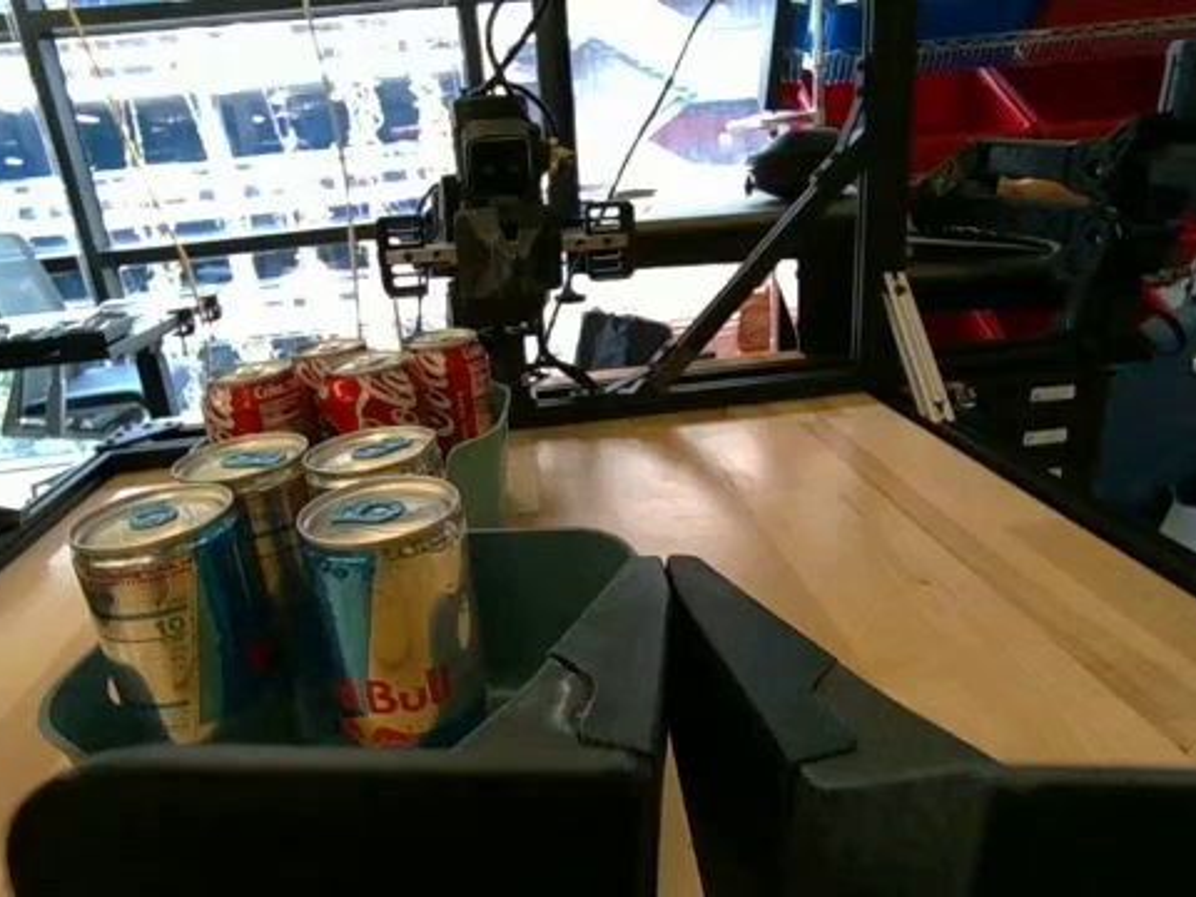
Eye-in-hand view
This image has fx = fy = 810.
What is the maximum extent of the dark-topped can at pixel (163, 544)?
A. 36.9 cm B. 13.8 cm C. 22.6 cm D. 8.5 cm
D
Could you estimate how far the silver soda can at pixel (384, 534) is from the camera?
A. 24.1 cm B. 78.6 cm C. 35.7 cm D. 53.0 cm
A
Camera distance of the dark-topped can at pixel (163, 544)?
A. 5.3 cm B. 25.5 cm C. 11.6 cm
B
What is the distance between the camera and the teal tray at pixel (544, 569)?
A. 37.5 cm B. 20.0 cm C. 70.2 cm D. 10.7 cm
A
